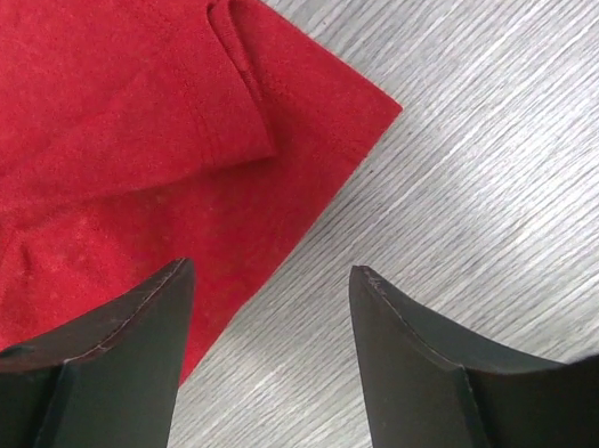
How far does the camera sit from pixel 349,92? Roughly 156mm.
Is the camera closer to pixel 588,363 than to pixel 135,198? Yep
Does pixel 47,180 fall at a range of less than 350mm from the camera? Yep
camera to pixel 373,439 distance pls Roughly 116mm from the viewpoint.
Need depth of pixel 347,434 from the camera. It's about 189mm away.
